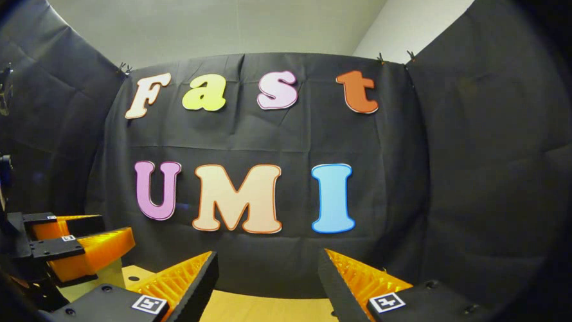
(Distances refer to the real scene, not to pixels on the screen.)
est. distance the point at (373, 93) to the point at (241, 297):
46.6 in.
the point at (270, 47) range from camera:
87.1 in.
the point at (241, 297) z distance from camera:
26.8 in.
